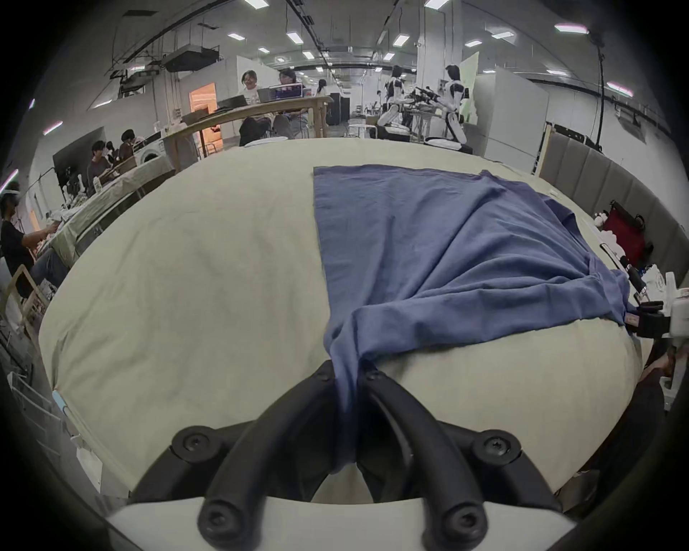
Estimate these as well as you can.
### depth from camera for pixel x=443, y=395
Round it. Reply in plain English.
I'd say 0.11 m.

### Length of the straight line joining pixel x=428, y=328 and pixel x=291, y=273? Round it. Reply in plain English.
Best guess: 0.13 m.

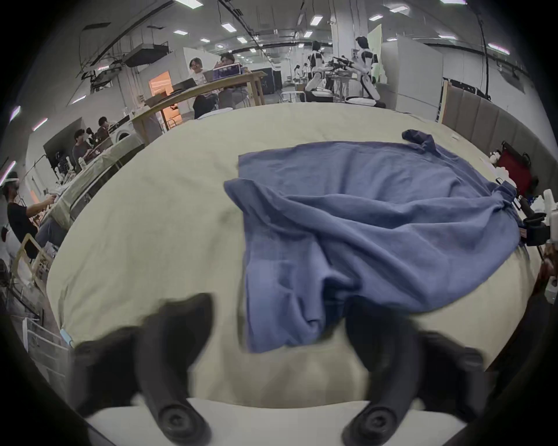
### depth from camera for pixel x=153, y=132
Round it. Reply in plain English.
I'd say 1.66 m.

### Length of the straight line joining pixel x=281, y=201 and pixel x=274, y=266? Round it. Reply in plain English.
Best guess: 0.06 m.

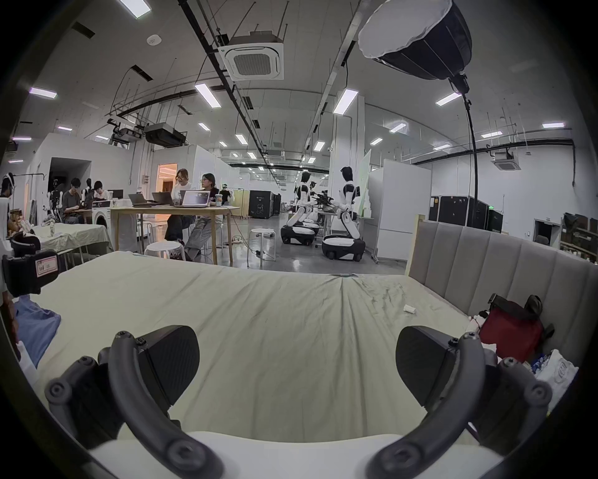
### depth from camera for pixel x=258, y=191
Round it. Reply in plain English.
I'd say 7.63 m.

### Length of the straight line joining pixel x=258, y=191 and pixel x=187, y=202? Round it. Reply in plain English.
Best guess: 6.25 m.

